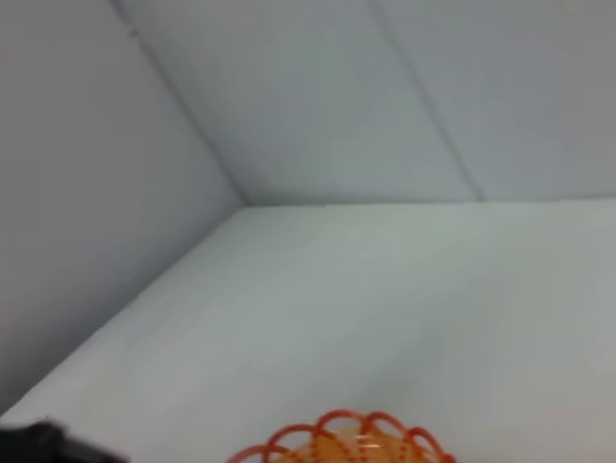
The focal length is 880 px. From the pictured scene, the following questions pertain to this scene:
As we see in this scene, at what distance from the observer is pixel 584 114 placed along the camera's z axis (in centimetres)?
53.4

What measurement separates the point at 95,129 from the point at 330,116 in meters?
0.311

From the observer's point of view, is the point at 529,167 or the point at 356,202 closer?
the point at 529,167

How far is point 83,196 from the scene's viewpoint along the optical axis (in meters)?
0.945

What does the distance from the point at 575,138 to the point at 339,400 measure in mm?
223

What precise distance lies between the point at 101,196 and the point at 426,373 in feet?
1.741

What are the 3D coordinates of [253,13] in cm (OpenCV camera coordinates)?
(-4.6, -18.3, 74.3)

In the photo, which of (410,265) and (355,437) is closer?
(355,437)

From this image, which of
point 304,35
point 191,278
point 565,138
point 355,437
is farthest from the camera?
point 191,278

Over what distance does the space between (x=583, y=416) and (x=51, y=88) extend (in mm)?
679

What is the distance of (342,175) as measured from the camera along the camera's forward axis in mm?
811

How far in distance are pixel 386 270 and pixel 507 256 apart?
0.112m

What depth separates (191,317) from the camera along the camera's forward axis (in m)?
0.824

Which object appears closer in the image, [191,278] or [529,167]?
[529,167]

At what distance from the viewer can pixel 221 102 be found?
901mm

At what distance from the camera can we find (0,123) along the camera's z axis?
0.898 m

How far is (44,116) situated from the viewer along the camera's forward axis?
0.920 metres

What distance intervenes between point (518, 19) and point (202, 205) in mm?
560

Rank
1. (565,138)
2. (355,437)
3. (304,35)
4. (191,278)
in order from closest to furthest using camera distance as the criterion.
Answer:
1. (355,437)
2. (565,138)
3. (304,35)
4. (191,278)

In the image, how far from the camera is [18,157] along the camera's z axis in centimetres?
90.8

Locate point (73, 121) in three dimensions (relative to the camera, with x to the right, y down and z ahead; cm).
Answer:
(-24.5, -11.5, 93.6)

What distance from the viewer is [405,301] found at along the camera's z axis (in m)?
0.613

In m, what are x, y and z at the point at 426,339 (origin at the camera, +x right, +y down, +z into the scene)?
(0.075, 0.068, 0.558)
